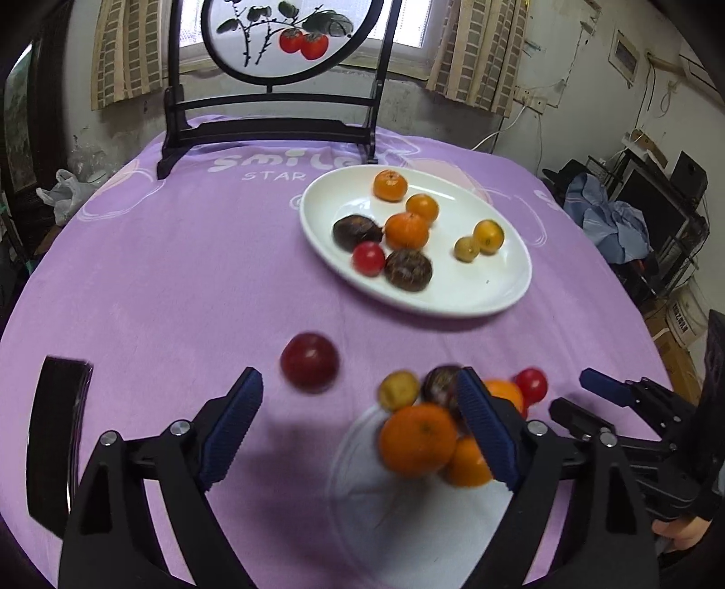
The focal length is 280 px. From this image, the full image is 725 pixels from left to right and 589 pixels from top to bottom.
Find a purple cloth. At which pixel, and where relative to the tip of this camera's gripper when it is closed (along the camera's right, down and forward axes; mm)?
[181, 271], offset (-161, -60, 88)

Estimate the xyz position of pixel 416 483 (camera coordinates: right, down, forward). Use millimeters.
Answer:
(36, 117, 145)

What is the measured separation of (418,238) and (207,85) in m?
1.055

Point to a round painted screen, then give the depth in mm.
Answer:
(277, 127), 380 mm

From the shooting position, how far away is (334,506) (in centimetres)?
13.0

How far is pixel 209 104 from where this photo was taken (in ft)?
1.049

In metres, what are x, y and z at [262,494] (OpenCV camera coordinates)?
(-0.056, 0.115, 0.127)

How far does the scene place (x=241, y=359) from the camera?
0.181 metres

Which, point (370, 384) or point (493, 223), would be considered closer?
point (370, 384)

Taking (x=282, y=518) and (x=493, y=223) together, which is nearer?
(x=282, y=518)

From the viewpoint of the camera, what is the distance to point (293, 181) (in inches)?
13.17

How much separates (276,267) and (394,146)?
0.383 metres

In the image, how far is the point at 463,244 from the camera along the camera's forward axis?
27.4 cm

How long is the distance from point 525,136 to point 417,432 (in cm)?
134.6

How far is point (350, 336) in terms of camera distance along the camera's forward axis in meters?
0.208

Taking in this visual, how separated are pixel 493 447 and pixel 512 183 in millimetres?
545

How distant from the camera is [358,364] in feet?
0.639

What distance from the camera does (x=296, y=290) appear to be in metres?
0.228

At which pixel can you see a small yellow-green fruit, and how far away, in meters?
[466, 249], 0.273 meters

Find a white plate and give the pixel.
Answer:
(498, 293)

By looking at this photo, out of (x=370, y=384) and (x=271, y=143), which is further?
(x=271, y=143)

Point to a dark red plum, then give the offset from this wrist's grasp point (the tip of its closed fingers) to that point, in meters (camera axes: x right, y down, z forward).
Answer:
(309, 360), offset (-0.028, 0.001, 0.028)
